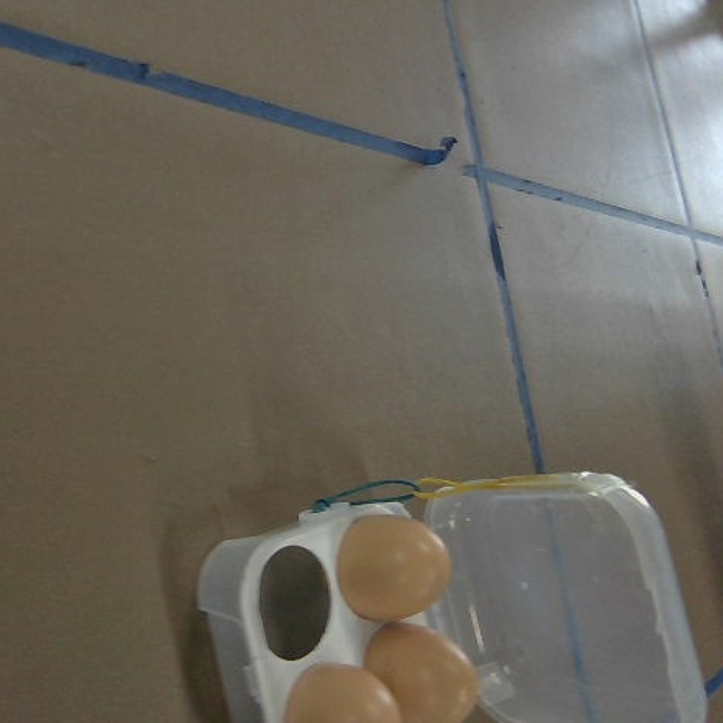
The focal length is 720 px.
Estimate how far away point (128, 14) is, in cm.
32.0
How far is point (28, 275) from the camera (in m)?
0.27
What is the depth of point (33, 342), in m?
0.26
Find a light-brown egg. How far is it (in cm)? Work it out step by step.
Position in the image: (331, 692)
Opposite edges: (291, 693), (389, 693)
Apparent size = 389 - 291 = 98 px
True size ≈ 3.6 cm
Distance = focal length · true size / apparent size = 720 · 3.6 / 98 = 26.4 cm
